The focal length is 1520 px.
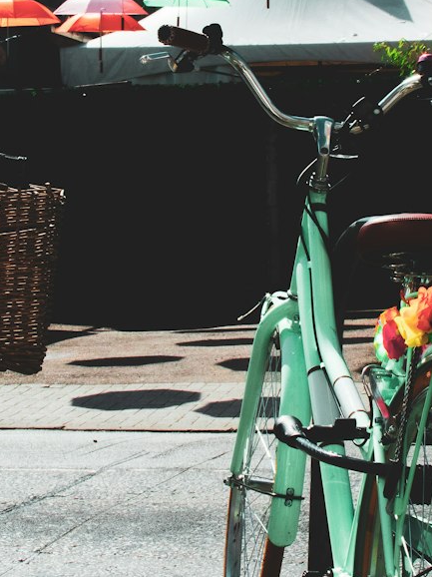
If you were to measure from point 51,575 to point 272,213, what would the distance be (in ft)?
32.5

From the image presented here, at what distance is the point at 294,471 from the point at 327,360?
39 cm

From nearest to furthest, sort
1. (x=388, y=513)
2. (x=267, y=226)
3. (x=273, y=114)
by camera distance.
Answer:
1. (x=388, y=513)
2. (x=273, y=114)
3. (x=267, y=226)

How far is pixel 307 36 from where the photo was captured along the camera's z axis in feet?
55.4

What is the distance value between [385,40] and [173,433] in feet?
28.5

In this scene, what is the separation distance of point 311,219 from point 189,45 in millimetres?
614

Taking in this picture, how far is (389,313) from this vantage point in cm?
310

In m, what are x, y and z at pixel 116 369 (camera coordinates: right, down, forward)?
(-0.78, 0.63, 11.91)

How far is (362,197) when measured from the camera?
15.4 metres

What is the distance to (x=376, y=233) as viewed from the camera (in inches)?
121

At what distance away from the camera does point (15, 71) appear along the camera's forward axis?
19.1 metres

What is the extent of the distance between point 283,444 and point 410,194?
11916 millimetres

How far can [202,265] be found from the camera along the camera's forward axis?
15.8m

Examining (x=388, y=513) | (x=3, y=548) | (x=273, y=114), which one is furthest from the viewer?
(x=3, y=548)

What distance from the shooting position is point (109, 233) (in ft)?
52.1

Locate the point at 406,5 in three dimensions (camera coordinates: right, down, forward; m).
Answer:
(2.20, -3.26, 17.38)

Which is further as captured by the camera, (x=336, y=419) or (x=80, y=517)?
(x=80, y=517)

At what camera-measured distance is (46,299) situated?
301 centimetres

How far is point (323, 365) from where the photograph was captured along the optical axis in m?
3.41

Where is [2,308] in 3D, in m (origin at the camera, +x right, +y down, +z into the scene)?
(-0.41, 0.04, 2.92)

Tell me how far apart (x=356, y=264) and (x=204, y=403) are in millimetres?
6617

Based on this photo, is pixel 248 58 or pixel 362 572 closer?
pixel 362 572

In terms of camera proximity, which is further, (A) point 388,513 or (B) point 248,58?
(B) point 248,58
